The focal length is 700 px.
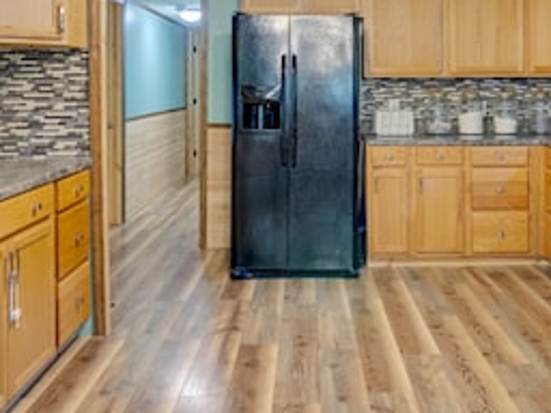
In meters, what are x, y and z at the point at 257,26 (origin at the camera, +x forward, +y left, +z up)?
(4.37, 0.11, 1.15)

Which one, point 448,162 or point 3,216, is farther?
point 448,162

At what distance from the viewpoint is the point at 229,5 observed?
523 cm

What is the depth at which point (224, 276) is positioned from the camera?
4692 mm

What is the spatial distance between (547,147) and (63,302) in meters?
3.19

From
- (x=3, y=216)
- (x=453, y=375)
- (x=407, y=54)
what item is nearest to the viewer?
(x=3, y=216)

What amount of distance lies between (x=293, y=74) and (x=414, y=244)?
4.72 feet

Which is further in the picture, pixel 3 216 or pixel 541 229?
pixel 541 229

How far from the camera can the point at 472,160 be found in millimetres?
4700

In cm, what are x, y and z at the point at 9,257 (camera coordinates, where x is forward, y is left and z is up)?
(259, 94, -17)

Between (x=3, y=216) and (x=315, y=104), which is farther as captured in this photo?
(x=315, y=104)

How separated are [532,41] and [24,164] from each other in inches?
139

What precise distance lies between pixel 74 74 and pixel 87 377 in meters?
1.44

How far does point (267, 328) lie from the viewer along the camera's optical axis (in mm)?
3689

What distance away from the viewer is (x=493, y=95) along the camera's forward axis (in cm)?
524

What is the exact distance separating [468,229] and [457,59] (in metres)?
1.23

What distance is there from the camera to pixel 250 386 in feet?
9.77

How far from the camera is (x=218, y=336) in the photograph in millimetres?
3570

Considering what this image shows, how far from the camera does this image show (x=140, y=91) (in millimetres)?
7222

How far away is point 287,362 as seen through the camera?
3224 mm

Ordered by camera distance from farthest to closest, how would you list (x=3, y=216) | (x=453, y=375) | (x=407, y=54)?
(x=407, y=54)
(x=453, y=375)
(x=3, y=216)

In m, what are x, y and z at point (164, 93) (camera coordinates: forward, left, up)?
(8.49, 1.33, 1.39)

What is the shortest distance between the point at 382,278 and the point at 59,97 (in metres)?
2.33
